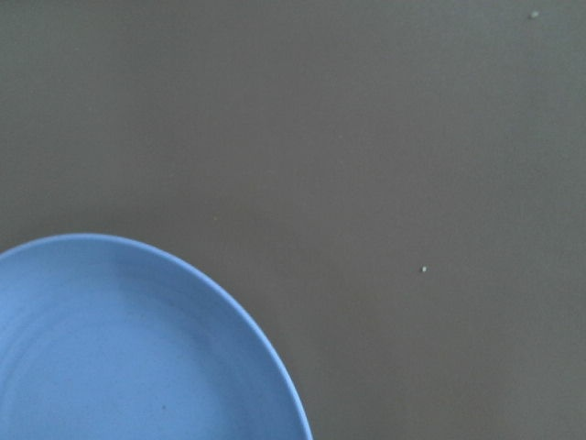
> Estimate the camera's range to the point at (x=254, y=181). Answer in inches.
About 8.4 in
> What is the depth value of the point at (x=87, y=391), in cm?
About 22.4 cm
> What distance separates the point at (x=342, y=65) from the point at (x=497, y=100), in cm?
About 7.3 cm
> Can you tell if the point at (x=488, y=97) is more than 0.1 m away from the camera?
Yes
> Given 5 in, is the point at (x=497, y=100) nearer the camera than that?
No
